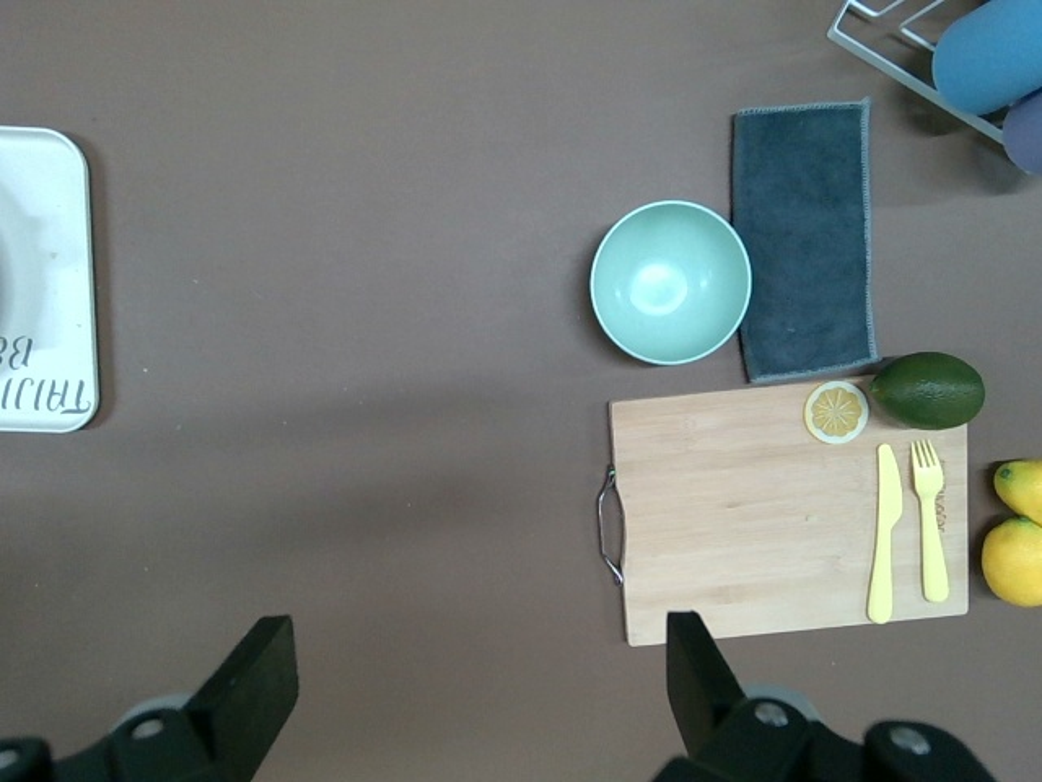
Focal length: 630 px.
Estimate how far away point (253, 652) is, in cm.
12.9
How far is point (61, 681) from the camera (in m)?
0.603
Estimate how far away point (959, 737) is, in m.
0.618
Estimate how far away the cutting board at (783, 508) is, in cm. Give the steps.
Physical size ≈ 32.6 cm
Edge pixels: (622, 524), (967, 491)
Apparent size = √((967 - 622)² + (524 - 491)²) = 347 px
Distance from the camera = focal length × physical size / apparent size = 630 × 32.6 / 347 = 59.2 cm
